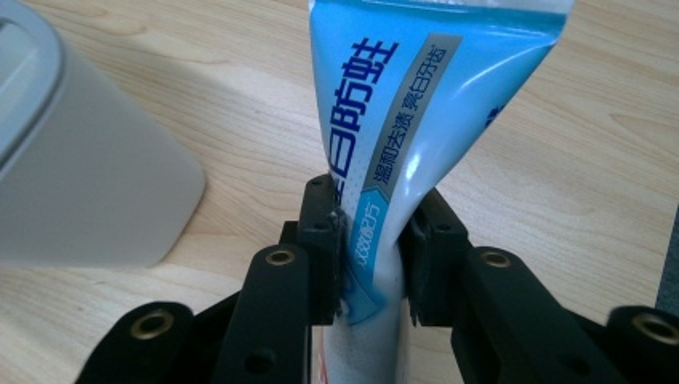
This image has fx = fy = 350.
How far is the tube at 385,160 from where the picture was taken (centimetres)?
It's 7.7 centimetres away.
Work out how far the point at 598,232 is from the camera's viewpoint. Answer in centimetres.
It's about 18.7 centimetres away.
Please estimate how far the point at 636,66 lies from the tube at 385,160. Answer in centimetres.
I'd say 23.0 centimetres.
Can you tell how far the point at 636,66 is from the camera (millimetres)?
Close to 212 millimetres.
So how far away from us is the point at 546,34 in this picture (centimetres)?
6.4 centimetres or so.
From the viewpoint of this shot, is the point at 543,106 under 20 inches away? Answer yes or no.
yes
